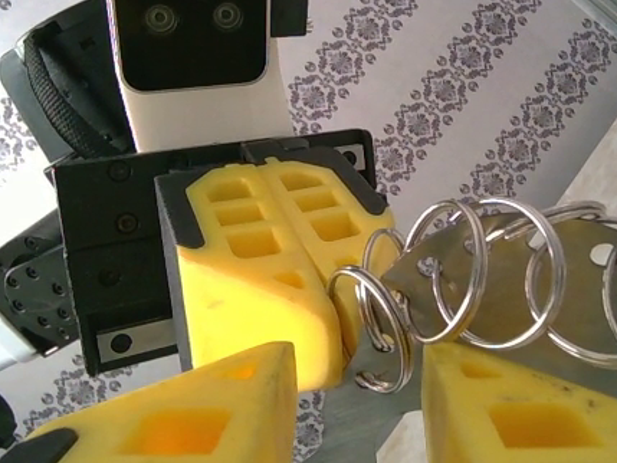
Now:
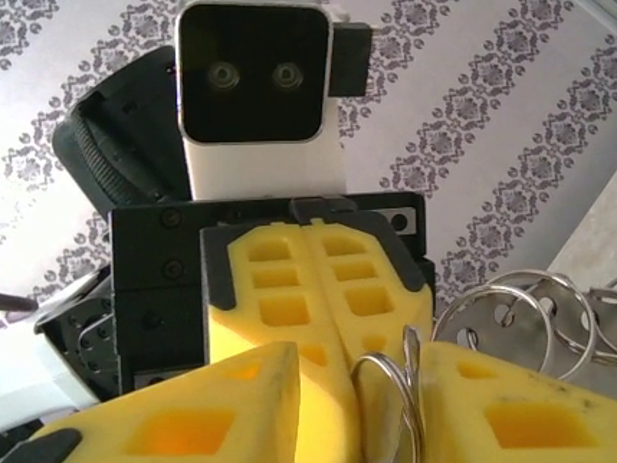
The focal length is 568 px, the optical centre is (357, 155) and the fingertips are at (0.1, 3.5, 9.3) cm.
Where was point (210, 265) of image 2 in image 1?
[171, 209]
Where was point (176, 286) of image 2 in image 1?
[131, 241]
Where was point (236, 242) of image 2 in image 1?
[194, 185]
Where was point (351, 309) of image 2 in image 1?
[319, 236]
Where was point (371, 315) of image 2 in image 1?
[339, 239]
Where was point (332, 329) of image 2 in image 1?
[304, 255]
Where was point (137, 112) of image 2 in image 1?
[94, 49]
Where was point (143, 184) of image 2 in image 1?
[96, 123]
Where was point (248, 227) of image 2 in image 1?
[203, 171]
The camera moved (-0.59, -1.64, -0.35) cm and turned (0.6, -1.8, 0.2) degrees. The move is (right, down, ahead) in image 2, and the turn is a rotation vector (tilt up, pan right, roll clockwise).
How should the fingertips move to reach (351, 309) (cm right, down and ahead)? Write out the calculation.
In image 1: (319, 236)
Lens distortion: small
With the camera's turn undone = (319, 236) rotated by (-0.6, 1.8, -0.2) degrees = (337, 242)
Disparity in y = 242 - 309 = -67 px
Pixels from centre = 242 - 155 = 87 px
Depth = (focal length * move down - pixels from centre * move ahead) / disparity = (568 * (-1.64) - 87 * (-0.35)) / (-67) = (-931.52 - (-30.45)) / (-67) = -901.07 / (-67) = 13.4 cm
Right of the camera = (x - centre x) * depth / focal length = (351 - 357) * 13.4 / 568 = -0.1 cm
Down from the camera = (y - centre y) * depth / focal length = (309 - 155) * 13.4 / 568 = 3.6 cm
From the fingertips = (right, down, depth) - fingertips = (-0.1, 3.6, 13.4) - (0.1, 3.5, 9.3) = (-0.2, 0.1, 4.1) cm
Between the fingers? no
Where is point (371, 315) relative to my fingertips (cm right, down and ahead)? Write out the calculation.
In image 1: (339, 239)
Lens distortion: small
With the camera's turn undone = (339, 239) rotated by (-0.6, 1.8, -0.2) degrees = (357, 245)
Disparity in y = 245 - 315 = -70 px
Pixels from centre = 245 - 155 = 90 px
Depth = (focal length * move down - pixels from centre * move ahead) / disparity = (568 * (-1.64) - 90 * (-0.35)) / (-70) = (-931.52 - (-31.5)) / (-70) = -900.02 / (-70) = 12.9 cm
Right of the camera = (x - centre x) * depth / focal length = (371 - 357) * 12.9 / 568 = 0.3 cm
Down from the camera = (y - centre y) * depth / focal length = (315 - 155) * 12.9 / 568 = 3.6 cm
From the fingertips = (right, down, depth) - fingertips = (0.3, 3.6, 12.9) - (0.1, 3.5, 9.3) = (0.2, 0.1, 3.6) cm
Between the fingers? no
